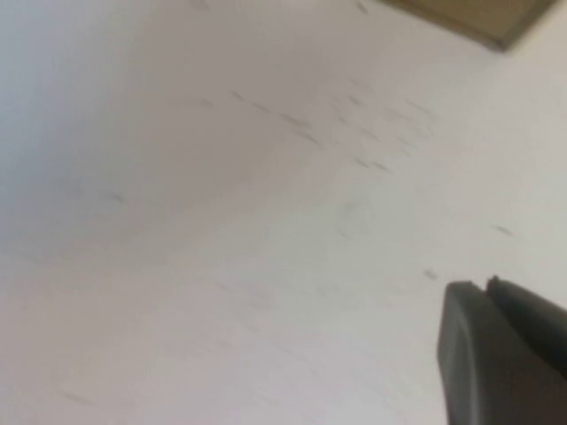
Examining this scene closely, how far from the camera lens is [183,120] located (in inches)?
12.73

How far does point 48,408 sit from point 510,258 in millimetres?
262

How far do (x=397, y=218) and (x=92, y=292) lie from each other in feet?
0.575

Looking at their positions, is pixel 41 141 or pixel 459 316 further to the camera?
pixel 41 141

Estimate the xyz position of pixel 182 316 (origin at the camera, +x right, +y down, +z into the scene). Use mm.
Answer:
(-51, 54, 293)

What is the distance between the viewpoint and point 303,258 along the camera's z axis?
0.299 metres

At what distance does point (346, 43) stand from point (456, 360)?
0.881 feet

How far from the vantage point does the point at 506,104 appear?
1.055 ft

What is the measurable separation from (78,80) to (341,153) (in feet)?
0.548

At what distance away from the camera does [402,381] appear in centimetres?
28.5

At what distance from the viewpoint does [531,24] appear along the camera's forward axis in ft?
0.961

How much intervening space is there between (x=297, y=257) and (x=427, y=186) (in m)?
0.086

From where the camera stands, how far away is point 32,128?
32.1 cm

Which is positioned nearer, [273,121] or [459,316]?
[459,316]

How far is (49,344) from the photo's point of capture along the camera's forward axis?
0.954ft

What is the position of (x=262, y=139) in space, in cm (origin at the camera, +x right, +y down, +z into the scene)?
(-0.8, -4.7, 32.0)

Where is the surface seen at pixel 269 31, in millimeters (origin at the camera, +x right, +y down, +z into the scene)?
(-4, -119, 341)

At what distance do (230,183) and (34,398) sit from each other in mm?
156

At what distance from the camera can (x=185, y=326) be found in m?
0.292

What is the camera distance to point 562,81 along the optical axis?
0.324 meters
